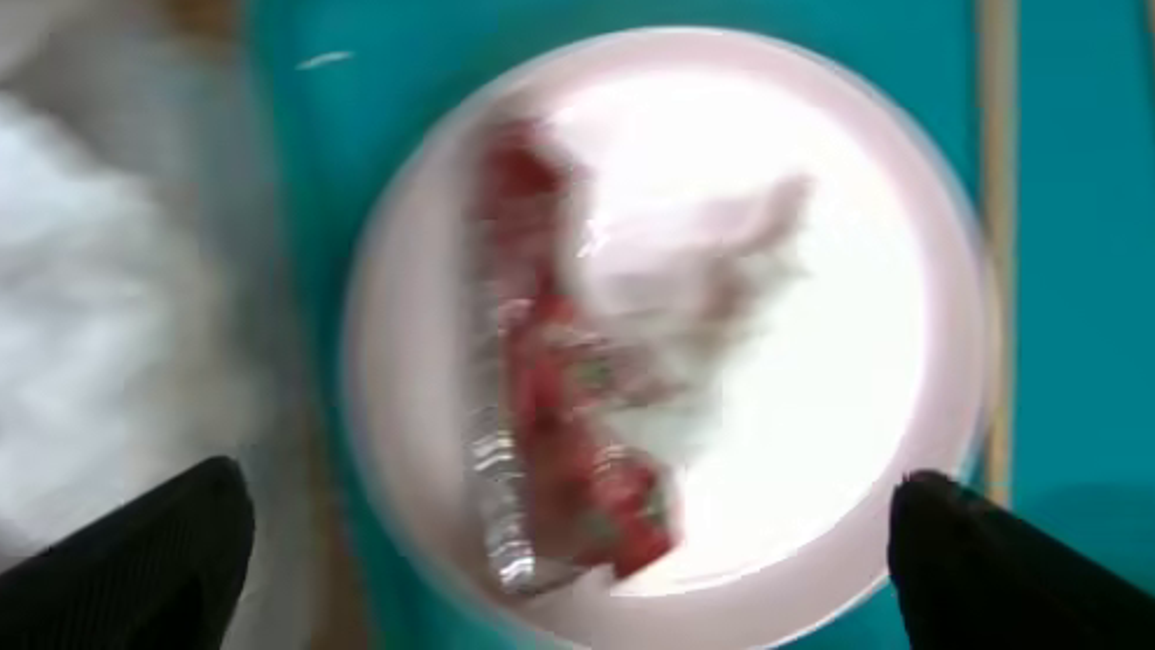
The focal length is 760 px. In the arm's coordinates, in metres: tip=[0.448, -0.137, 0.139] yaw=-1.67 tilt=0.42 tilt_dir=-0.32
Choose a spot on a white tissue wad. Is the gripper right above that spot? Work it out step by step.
White tissue wad: pixel (29, 298)
Where the gripper would land: (528, 329)
Offset right in the picture ≈ -0.129 m
Offset up in the picture ≈ 0.009 m
Picture right, in the arm's axes = (cos(yaw), sin(yaw)) = (cos(-1.67), sin(-1.67)) = (-0.099, -0.995)
Picture up, in the arm's axes = (-sin(yaw), cos(yaw)) = (0.995, -0.099)
Move = offset right * picture right + offset up * picture up = -0.129 * (-0.099, -0.995) + 0.009 * (0.995, -0.099) = (0.022, 0.127) m
Goal = tip + move = (0.448, -0.137) + (0.022, 0.127) = (0.470, -0.010) m
Length of the move = sqrt(0.022^2 + 0.127^2) = 0.129 m
Lined up (within 0.02 m)? 0.129 >= 0.02, so no
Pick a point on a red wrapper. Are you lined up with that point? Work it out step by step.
Red wrapper: pixel (569, 377)
Where the gripper would land: (528, 329)
Offset right in the picture ≈ 0.013 m
Offset up in the picture ≈ -0.015 m
Picture right, in the arm's axes = (cos(yaw), sin(yaw)) = (cos(-1.67), sin(-1.67)) = (-0.099, -0.995)
Picture up, in the arm's axes = (-sin(yaw), cos(yaw)) = (0.995, -0.099)
Move = offset right * picture right + offset up * picture up = 0.013 * (-0.099, -0.995) + (-0.015) * (0.995, -0.099) = (-0.016, -0.011) m
Goal = tip + move = (0.448, -0.137) + (-0.016, -0.011) = (0.432, -0.148) m
Length of the move = sqrt((-0.016)^2 + (-0.011)^2) = 0.019 m
Lined up (within 0.02 m)? 0.019 < 0.02, so yes
